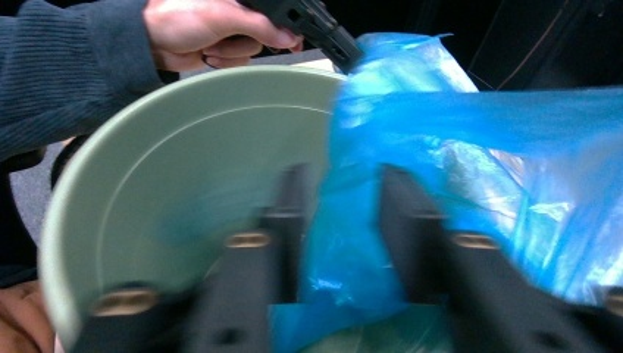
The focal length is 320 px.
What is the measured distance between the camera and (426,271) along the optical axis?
0.254ft

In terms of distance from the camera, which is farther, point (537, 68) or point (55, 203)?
point (537, 68)

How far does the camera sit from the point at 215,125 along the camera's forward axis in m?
0.24

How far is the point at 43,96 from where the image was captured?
257 mm

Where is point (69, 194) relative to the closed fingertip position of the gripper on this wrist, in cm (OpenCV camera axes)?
(-11.9, 0.2, 3.2)

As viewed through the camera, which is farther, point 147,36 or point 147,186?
point 147,36

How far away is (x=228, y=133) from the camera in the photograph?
0.805 ft

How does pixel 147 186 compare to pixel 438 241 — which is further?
pixel 147 186

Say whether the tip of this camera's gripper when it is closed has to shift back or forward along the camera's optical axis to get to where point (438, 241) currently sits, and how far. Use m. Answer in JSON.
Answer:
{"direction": "back", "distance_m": 0.040}

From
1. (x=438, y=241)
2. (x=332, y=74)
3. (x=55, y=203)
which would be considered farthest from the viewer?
(x=332, y=74)

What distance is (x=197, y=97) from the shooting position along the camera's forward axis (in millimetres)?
217

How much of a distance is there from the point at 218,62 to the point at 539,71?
152.3cm

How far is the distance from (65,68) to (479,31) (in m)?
1.60

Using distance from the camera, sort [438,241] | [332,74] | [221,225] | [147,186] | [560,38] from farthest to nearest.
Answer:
[560,38] → [221,225] → [332,74] → [147,186] → [438,241]

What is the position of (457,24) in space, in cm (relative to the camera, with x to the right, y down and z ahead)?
(68.5, -70.8, 148.1)

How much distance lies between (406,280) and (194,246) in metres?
0.24

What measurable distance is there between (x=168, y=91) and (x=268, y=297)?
184 mm

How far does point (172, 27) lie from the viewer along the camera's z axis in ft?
0.84

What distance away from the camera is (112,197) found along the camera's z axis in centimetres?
17.4

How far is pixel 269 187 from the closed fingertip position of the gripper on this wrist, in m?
0.20

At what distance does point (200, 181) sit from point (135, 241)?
6.9cm

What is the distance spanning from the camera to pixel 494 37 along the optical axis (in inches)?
54.10

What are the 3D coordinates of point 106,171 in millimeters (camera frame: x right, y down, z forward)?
(-109, -2, 170)

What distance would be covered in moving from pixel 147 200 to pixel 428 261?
0.19m

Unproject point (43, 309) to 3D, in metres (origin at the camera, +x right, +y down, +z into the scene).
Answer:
(-0.280, 0.140, 0.333)

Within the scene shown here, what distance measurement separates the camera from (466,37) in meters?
1.48

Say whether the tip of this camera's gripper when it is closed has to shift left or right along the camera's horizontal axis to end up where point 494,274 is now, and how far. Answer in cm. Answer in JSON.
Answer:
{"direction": "right", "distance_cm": 2.5}
